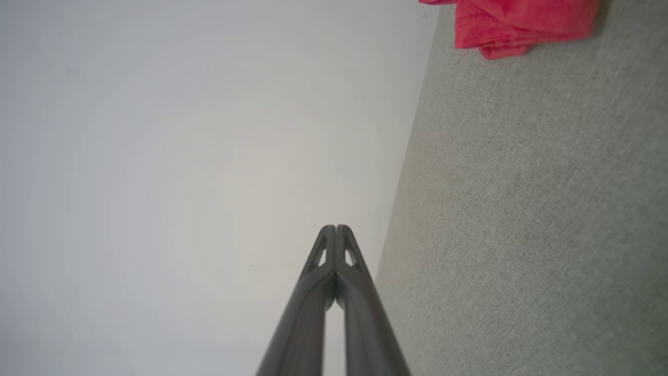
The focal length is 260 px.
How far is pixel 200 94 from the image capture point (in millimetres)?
493

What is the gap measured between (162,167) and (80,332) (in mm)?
589

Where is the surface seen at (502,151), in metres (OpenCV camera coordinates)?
(0.117, -0.026, 0.177)

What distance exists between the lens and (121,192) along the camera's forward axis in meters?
0.55

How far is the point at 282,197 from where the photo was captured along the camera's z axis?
591 millimetres

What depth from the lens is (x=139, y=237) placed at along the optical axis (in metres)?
0.59

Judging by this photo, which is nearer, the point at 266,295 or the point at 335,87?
the point at 335,87

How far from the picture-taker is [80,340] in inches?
27.53

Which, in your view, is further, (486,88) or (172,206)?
(172,206)

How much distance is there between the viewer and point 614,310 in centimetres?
10.6

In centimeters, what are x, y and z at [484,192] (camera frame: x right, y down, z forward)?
(11.4, 0.4, 19.3)

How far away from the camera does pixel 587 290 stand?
0.389 ft

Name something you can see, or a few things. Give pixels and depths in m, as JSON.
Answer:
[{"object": "garment", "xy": [517, 23], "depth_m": 0.126}]

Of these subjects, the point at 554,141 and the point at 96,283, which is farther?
the point at 96,283

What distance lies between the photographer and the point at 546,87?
14.4 centimetres

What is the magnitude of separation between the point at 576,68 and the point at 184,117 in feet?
1.87

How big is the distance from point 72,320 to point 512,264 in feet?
3.35

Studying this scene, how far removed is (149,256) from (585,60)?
2.584ft
